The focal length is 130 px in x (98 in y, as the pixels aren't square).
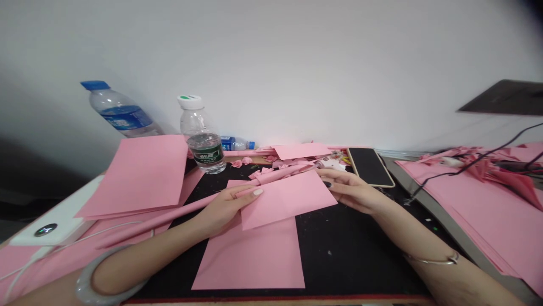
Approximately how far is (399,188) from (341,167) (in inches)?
5.82

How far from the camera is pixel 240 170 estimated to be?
355 millimetres

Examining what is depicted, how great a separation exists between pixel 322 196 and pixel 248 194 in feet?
0.388

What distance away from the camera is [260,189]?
0.234 metres

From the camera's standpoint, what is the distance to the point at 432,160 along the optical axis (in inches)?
15.54

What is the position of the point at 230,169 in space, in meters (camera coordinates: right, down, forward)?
(-0.108, 0.057, 0.355)

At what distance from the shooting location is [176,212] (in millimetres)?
236

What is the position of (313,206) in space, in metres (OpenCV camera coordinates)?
(0.063, 0.105, 0.200)

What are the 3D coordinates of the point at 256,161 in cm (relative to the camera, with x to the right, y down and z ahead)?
(-4.4, 3.1, 39.6)

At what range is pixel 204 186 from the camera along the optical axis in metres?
0.307

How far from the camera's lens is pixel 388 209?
0.671ft

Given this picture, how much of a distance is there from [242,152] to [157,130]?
0.223m

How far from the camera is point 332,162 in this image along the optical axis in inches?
14.24

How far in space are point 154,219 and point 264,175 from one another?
8.55 inches

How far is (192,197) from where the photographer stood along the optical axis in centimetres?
28.5

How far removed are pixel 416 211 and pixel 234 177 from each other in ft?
1.361

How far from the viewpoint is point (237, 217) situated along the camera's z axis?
9.27 inches
